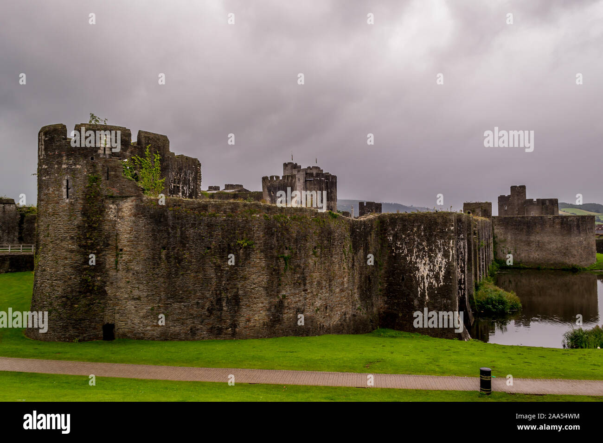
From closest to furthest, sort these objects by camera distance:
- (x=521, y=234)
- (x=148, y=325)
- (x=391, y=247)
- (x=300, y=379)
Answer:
1. (x=300, y=379)
2. (x=148, y=325)
3. (x=391, y=247)
4. (x=521, y=234)

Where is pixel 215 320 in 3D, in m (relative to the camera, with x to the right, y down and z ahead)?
(-3.89, 4.50, 19.14)

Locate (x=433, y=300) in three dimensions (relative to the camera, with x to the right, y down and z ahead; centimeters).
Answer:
(812, 490, 2594)

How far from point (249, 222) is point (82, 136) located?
8.30m

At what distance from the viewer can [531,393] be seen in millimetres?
13375

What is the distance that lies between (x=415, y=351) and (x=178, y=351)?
35.0 ft

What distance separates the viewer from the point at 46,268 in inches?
729

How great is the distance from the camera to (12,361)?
15375 millimetres

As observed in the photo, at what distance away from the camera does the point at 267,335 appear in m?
20.4

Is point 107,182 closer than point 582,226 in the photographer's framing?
Yes

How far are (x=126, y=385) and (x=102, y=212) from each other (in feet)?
28.6

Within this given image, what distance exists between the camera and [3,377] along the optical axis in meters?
13.1

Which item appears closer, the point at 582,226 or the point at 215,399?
the point at 215,399

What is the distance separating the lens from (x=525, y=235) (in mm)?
66062

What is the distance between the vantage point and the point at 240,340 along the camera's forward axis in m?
19.1

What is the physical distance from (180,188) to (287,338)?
14.3 meters

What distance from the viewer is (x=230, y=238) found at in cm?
1962

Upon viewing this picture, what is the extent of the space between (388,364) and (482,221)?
1518 inches

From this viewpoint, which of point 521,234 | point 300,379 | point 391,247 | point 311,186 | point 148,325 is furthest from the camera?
point 521,234

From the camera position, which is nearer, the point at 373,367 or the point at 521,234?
the point at 373,367

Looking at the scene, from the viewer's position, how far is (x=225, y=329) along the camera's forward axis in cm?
1928

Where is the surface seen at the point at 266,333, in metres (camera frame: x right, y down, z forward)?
(-1.67, 5.43, 20.34)

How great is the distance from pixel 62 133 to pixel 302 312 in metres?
14.0
